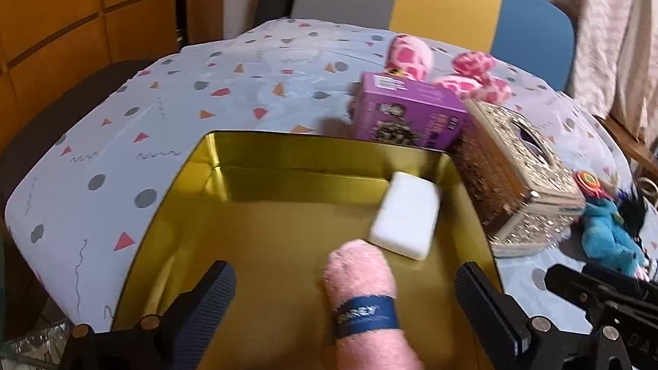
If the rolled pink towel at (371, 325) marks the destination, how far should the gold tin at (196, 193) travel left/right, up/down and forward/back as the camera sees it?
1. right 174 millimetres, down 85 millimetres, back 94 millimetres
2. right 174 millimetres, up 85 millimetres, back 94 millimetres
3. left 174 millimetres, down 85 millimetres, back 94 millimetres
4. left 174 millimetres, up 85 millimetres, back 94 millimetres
1
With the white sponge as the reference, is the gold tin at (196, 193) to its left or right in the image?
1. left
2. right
1
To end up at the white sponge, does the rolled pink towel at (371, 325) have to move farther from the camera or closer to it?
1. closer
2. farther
2
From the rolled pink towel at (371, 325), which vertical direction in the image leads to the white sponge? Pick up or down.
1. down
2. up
2
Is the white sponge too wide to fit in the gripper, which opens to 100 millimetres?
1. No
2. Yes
1
